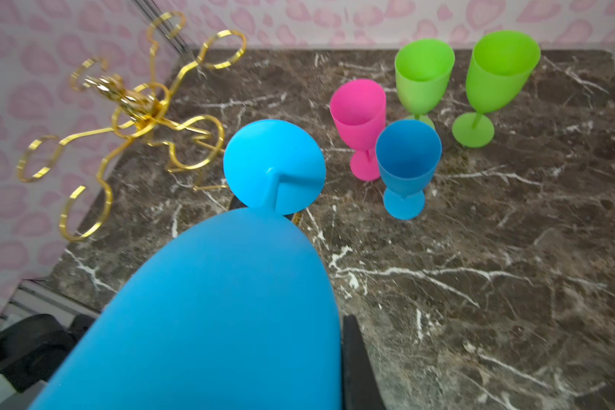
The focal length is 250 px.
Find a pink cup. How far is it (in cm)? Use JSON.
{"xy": [357, 104], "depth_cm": 40.7}
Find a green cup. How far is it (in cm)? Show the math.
Pixel: (425, 59)
Endpoints: (395, 71), (446, 87)
Span in the image = sqrt((446 - 395)^2 + (87 - 71)^2) = 53 px
Real span ≈ 8.2 cm
Depth = focal length * real span / span in the image = 250 * 8.2 / 53 = 38.7 cm
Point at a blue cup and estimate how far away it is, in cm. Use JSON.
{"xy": [407, 143], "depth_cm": 36.7}
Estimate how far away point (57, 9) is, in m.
0.581
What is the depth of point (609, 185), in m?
0.404
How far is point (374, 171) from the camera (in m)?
0.500
